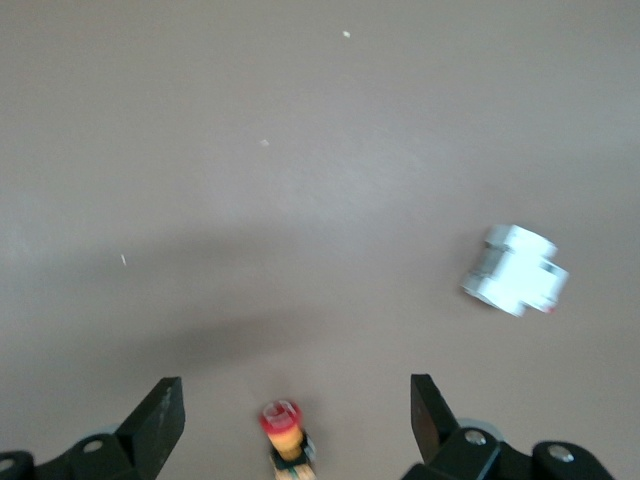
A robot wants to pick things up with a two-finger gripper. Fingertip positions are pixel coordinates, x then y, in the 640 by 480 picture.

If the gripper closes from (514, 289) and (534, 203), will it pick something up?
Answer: No

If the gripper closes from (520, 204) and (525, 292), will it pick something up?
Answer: No

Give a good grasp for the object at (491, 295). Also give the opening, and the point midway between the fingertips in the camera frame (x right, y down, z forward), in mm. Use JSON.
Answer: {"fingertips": [[449, 275], [519, 317]], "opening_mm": 88, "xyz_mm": [162, 55, 383]}

